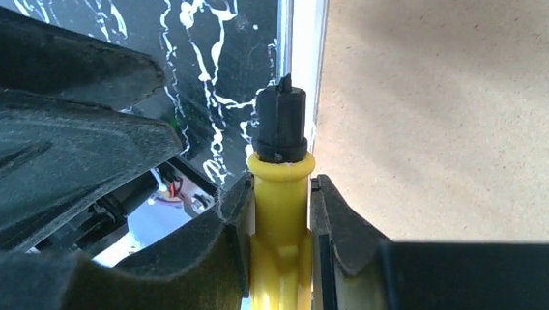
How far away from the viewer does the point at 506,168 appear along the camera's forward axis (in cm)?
16.8

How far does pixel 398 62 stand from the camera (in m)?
0.169

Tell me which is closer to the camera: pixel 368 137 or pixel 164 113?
pixel 368 137

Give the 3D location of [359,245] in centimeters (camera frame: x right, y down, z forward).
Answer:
(1.7, 1.8, 8.2)

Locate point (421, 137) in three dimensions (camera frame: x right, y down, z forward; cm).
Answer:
(6.8, -0.8, 18.8)

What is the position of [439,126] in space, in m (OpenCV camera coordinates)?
(0.072, -0.012, 0.177)

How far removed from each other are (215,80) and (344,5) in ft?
0.464

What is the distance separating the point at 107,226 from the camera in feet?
1.343

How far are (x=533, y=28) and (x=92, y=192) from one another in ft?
0.480

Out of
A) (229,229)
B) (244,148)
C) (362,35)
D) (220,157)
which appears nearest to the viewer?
(229,229)

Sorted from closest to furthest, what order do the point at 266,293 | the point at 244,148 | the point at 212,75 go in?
the point at 266,293 → the point at 212,75 → the point at 244,148

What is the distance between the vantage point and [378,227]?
0.258 metres

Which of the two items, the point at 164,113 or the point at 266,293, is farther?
the point at 164,113

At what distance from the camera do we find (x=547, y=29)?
4.87 inches

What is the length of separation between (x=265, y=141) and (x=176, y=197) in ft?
1.347

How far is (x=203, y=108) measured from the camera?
328 millimetres

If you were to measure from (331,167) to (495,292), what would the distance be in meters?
0.219

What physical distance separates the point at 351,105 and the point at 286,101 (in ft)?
0.330

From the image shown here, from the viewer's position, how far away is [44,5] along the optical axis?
39.3cm

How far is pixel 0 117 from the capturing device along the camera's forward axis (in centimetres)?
10.5

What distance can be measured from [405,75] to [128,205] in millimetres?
346

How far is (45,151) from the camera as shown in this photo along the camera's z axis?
116mm
